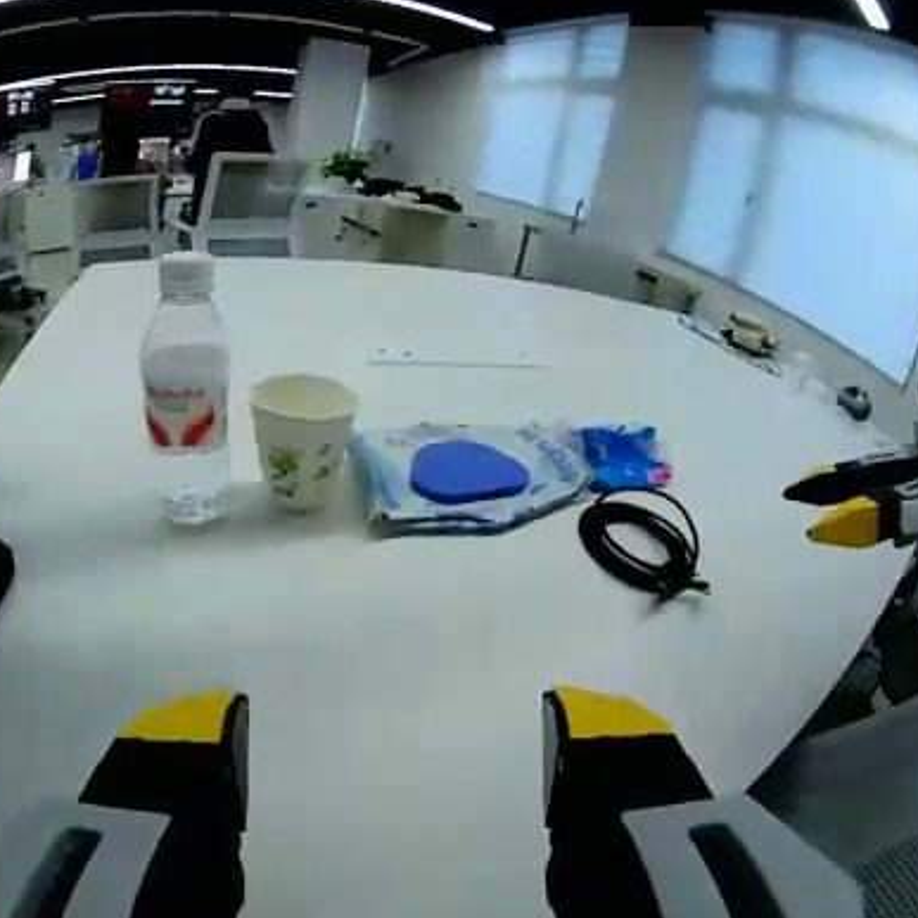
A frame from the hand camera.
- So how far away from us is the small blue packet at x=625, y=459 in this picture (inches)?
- Looks like 19.5 inches.
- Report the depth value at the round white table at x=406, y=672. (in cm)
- It's 26.0 centimeters away.
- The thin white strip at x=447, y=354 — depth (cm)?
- Estimated at 67.1 centimeters.
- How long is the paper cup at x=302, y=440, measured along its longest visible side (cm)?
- 10.0 centimeters or so.
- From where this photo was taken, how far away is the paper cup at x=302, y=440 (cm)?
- Maybe 31.3 centimeters.
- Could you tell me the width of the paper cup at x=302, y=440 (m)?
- 0.060 meters or so.
